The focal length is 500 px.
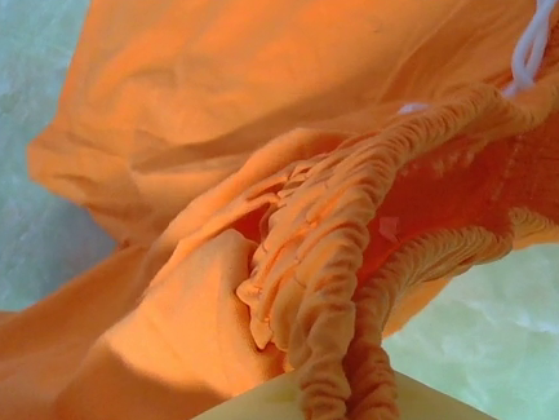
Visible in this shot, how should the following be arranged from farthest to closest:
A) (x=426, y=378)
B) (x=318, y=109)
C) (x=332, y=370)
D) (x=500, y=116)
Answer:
(x=318, y=109), (x=426, y=378), (x=500, y=116), (x=332, y=370)

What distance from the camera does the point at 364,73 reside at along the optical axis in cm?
30.0

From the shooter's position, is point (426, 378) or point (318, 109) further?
point (318, 109)

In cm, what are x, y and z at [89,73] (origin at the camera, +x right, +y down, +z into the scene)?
(-17.6, -12.8, 48.4)

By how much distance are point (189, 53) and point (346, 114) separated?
0.159 m

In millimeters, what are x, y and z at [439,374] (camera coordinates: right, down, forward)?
(86, 89, 266)

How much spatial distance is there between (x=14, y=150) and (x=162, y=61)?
27.4 cm

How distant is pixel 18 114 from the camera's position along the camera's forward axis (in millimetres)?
598

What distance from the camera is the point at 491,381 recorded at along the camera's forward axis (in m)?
0.248

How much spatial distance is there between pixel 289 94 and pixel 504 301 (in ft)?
0.605

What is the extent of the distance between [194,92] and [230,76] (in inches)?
1.40

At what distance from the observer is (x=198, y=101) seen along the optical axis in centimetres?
38.2

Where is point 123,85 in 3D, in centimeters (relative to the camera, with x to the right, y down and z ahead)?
(-13.3, -10.7, 44.4)

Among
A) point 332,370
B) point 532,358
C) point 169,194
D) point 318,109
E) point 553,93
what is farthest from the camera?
point 169,194

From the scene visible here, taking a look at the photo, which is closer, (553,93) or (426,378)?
(553,93)

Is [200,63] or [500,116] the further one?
[200,63]

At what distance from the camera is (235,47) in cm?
36.7

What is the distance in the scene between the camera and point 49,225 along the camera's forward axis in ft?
1.753

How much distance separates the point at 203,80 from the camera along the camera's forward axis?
38.2cm

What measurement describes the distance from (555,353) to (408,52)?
176 mm

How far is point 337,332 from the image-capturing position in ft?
0.264

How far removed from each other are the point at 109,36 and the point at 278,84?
21.6cm

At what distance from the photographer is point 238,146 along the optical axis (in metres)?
0.357
